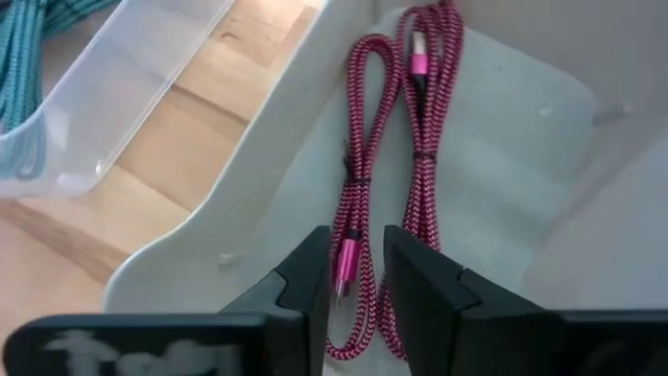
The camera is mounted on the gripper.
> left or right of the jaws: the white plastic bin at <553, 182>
right
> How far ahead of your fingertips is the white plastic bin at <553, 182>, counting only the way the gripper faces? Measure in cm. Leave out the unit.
5.7
